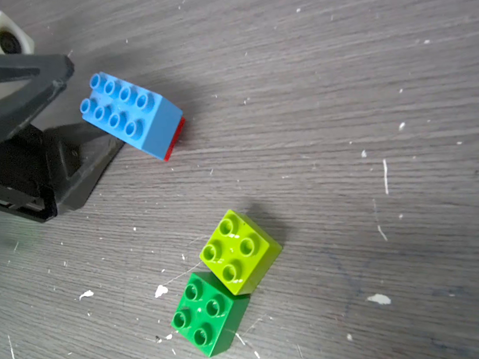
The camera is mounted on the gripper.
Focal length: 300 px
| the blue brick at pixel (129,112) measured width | 3.3 cm. |
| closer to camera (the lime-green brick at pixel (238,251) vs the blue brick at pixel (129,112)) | The lime-green brick. |
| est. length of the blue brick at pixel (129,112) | 6.2 cm. |
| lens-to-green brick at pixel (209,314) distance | 15.5 cm. |
